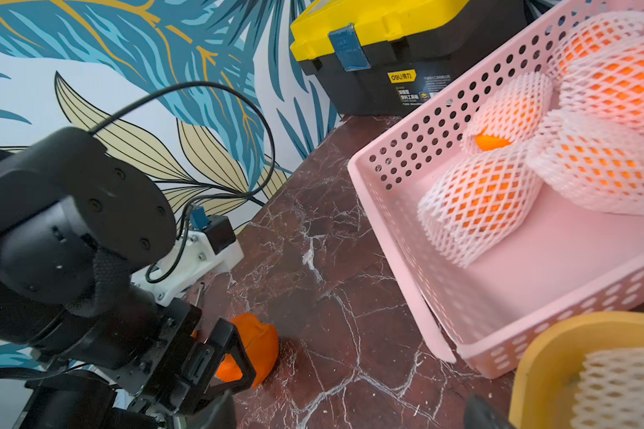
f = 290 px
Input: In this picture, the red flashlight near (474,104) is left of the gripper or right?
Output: No red flashlight in view
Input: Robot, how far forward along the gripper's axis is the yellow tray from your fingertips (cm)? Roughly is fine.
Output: 6
